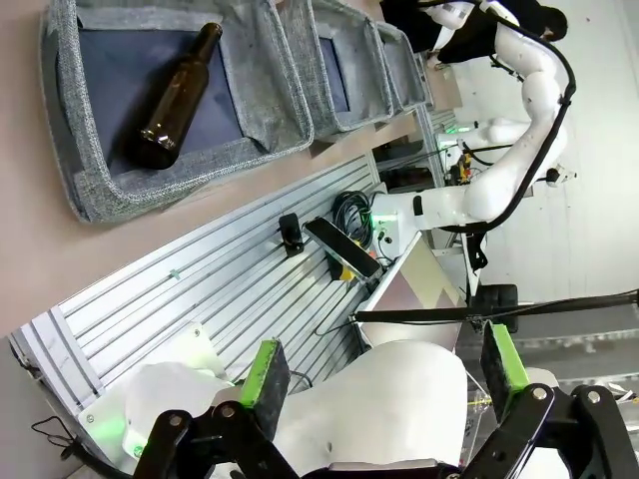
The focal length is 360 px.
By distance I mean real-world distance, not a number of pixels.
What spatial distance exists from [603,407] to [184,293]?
1.734 feet

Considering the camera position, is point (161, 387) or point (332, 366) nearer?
point (161, 387)

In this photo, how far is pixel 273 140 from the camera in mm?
456

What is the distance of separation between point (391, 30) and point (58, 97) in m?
0.833

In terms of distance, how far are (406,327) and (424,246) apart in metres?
0.394

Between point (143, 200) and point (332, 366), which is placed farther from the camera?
point (332, 366)

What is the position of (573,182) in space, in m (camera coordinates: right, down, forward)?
(2.309, -0.573, 2.701)

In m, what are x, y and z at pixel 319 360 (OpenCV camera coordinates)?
(0.000, 0.260, 0.785)

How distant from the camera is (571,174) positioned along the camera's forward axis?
259.6cm

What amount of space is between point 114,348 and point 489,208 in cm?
84.2

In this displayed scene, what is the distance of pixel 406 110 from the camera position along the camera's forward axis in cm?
79.0

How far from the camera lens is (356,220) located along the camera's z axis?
0.971 metres

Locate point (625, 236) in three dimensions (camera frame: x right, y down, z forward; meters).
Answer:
(2.860, -0.084, 2.525)

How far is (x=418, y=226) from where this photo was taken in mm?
985

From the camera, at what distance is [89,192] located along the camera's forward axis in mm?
245

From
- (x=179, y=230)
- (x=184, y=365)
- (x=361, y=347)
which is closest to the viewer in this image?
(x=179, y=230)

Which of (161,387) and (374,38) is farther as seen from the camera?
(374,38)

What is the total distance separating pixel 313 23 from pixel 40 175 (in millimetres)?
379

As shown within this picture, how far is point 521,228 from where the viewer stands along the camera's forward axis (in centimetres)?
306.7

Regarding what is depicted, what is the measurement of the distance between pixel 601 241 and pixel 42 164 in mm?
3770

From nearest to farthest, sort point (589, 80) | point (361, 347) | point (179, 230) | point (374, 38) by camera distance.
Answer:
point (179, 230)
point (374, 38)
point (361, 347)
point (589, 80)

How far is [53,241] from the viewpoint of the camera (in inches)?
9.70

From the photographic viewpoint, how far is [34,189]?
0.232 metres
